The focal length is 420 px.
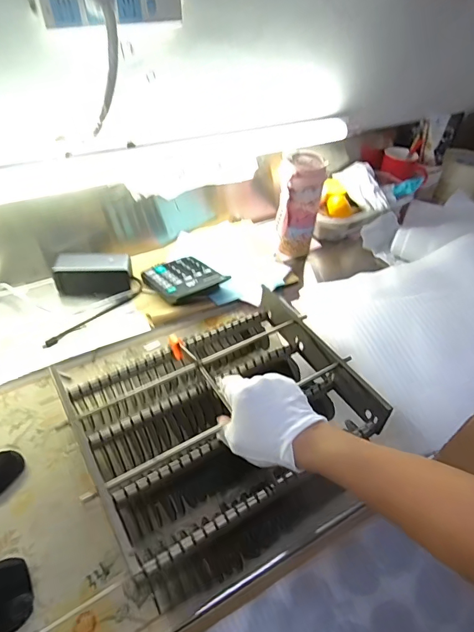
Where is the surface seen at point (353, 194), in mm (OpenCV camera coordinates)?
(260, -270, 923)

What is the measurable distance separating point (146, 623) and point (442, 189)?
1.139m

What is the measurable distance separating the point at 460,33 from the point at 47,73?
965mm

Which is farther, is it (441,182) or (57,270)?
(441,182)

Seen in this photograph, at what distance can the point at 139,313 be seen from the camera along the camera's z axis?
0.706m

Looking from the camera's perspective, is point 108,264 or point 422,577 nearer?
point 422,577

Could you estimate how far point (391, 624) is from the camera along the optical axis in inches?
18.34

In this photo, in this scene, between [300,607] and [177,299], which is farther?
[177,299]

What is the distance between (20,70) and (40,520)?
0.587m

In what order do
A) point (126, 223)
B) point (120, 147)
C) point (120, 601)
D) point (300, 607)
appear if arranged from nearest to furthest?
point (120, 601)
point (300, 607)
point (120, 147)
point (126, 223)

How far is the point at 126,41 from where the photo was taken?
2.037 feet

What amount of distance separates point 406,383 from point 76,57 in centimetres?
82.0

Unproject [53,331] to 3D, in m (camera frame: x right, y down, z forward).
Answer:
(-0.298, 0.026, 0.676)

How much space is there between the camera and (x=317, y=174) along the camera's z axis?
750 millimetres

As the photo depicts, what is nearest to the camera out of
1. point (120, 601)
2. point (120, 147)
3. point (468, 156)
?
point (120, 601)

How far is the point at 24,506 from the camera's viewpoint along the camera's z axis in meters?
0.467

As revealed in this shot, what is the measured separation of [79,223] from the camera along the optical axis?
2.596ft

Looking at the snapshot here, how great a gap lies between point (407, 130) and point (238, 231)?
0.539m

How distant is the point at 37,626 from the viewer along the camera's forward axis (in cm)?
39.2

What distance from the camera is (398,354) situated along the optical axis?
0.858 metres

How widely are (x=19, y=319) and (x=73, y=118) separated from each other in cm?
33.4

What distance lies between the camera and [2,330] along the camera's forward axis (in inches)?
26.61

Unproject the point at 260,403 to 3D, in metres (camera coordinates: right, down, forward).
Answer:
(0.023, 0.087, 0.416)
